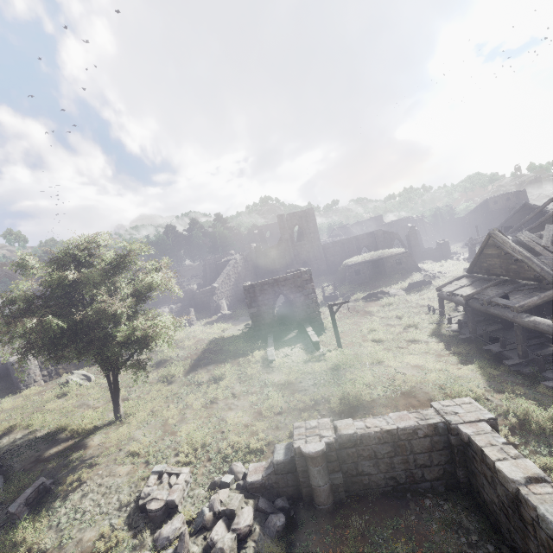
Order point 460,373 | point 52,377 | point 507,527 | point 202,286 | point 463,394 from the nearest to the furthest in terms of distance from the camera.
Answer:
point 507,527
point 463,394
point 460,373
point 52,377
point 202,286

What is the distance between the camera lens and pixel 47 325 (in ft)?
35.5

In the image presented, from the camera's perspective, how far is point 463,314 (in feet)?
73.3

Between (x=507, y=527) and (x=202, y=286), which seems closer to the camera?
(x=507, y=527)

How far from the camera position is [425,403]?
39.5 feet

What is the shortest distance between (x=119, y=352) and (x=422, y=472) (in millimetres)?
11919

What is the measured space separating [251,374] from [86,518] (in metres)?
9.46

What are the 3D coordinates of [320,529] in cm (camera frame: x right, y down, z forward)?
(127, 719, 787)

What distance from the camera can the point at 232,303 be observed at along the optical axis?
38781 mm

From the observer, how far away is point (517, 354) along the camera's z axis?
47.9ft

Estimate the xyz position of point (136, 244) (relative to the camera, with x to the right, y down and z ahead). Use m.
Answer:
(-6.92, -1.56, 13.70)

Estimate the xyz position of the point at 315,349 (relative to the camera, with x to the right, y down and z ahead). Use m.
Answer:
(2.74, 5.08, 19.25)

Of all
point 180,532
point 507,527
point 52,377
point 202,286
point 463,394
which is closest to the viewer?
point 507,527

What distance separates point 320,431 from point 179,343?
1816cm

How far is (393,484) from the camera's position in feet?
28.3

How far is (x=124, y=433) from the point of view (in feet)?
43.9

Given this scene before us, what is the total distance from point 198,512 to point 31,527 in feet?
18.8

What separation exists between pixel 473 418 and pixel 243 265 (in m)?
35.8

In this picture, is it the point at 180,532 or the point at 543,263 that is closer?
the point at 180,532

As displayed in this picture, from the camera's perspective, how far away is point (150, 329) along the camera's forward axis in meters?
11.5

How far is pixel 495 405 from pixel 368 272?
86.0 feet

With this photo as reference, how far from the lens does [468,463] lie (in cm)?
794

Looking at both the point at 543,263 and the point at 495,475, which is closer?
the point at 495,475
